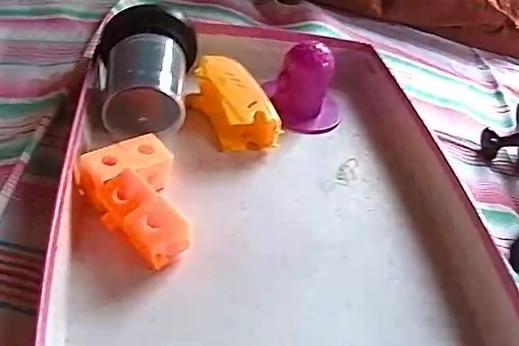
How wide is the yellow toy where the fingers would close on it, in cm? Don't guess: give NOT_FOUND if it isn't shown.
3.6cm
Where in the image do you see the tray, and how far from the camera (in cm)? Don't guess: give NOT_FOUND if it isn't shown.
(304,316), 20.3cm
